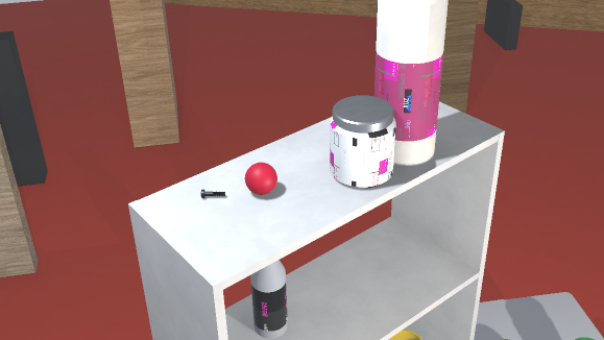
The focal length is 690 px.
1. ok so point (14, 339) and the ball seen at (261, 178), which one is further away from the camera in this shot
Farther: point (14, 339)
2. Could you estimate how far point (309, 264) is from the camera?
Around 1202 millimetres.
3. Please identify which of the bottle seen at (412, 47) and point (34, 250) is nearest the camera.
The bottle seen at (412, 47) is closest.
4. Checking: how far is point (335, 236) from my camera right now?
About 2734 millimetres.
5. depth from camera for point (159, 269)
Around 896 millimetres.
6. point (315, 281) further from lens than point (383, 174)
Yes
